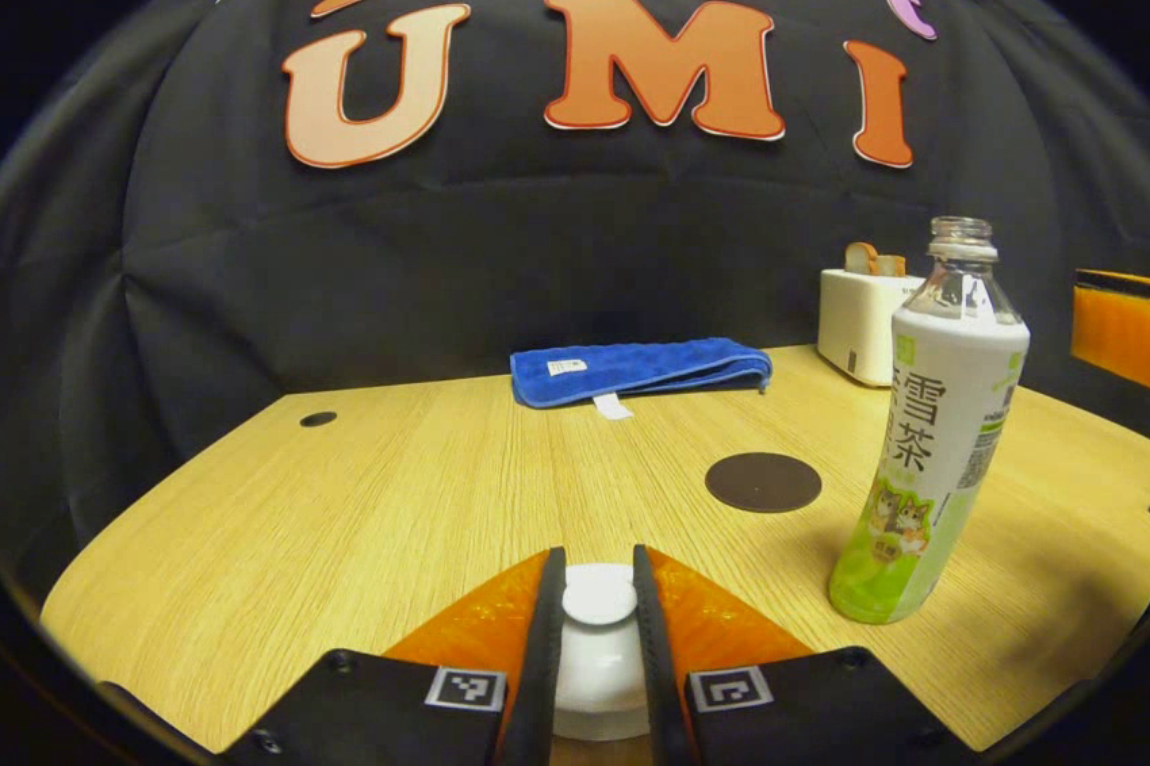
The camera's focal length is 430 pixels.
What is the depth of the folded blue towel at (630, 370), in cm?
59.1
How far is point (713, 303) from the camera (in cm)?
66.0
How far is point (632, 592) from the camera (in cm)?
11.4
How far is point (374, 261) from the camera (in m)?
0.581
